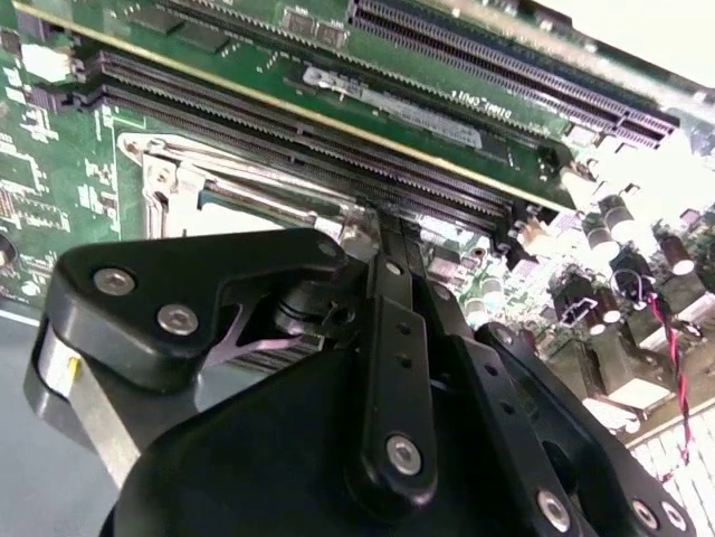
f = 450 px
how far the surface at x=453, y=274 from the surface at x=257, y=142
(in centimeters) Around 8.2 cm, point to point.
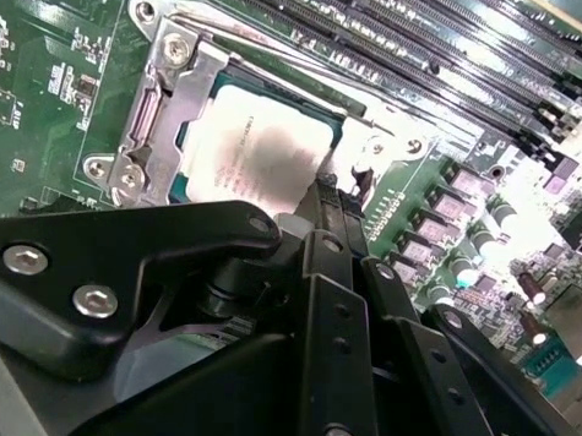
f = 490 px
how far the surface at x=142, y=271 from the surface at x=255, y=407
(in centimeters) Around 3.0 cm, point to point.
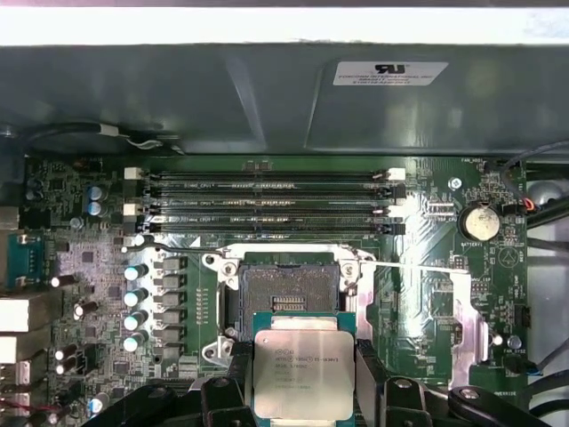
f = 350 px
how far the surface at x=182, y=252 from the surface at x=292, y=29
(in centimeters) Around 16.9 cm, point to point.
